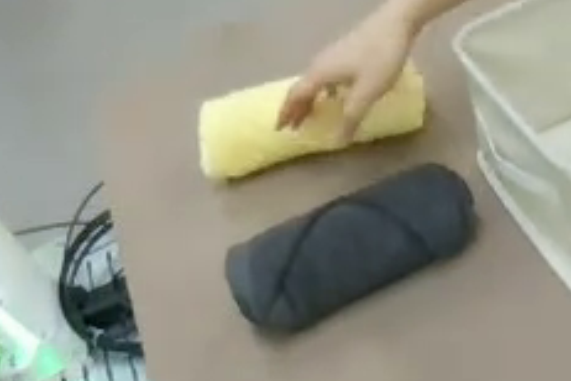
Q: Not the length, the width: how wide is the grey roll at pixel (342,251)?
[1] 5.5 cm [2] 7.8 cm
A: [2] 7.8 cm
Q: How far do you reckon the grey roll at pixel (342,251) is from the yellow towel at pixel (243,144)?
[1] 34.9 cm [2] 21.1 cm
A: [2] 21.1 cm
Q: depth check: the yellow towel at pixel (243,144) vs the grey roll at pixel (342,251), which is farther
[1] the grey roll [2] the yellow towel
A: [2] the yellow towel
